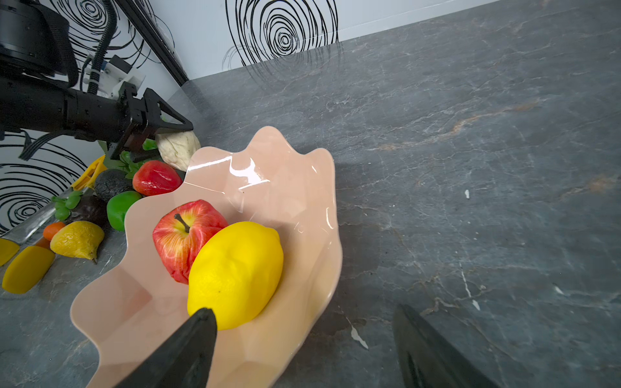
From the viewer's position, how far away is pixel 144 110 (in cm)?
30.6

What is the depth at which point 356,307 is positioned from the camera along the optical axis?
0.575 ft

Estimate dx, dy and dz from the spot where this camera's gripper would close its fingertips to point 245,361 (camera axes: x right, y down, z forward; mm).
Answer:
(-41, 63, 61)

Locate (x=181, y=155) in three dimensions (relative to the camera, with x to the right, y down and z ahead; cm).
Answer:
(-20.4, -5.8, 36.5)

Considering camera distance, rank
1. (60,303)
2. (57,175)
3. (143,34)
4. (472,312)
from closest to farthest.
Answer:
1. (472,312)
2. (60,303)
3. (57,175)
4. (143,34)

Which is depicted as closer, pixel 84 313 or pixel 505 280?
pixel 505 280

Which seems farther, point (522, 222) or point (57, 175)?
point (57, 175)

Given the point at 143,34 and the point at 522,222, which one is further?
the point at 143,34

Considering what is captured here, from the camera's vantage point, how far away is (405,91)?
0.311m

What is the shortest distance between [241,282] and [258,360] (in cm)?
4.9

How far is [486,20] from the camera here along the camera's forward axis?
34.3 centimetres

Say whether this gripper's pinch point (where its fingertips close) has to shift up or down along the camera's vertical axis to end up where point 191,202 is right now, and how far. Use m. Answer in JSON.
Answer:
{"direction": "up", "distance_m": 0.041}

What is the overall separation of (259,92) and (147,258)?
38.0 cm

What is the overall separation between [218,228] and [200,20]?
2.271 ft

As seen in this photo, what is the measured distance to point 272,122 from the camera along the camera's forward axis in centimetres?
39.0

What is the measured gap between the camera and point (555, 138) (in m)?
0.198

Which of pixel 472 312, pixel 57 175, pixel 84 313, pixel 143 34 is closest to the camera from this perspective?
pixel 472 312

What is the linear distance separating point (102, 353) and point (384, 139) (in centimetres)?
33.1

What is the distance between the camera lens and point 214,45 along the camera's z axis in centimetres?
66.9

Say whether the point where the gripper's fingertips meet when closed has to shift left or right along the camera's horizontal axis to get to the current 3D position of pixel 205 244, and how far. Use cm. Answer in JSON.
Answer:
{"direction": "left", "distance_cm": 8.1}

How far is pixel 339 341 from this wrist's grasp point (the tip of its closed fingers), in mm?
96

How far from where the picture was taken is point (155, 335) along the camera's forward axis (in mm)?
189

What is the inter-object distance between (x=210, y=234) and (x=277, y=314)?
8.8cm

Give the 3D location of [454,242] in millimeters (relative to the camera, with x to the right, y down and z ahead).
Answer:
(124, 38, 178)

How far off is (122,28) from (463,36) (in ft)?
2.849

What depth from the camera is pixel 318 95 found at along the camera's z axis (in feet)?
1.270

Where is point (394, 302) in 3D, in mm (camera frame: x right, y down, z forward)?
(71, 80, 168)
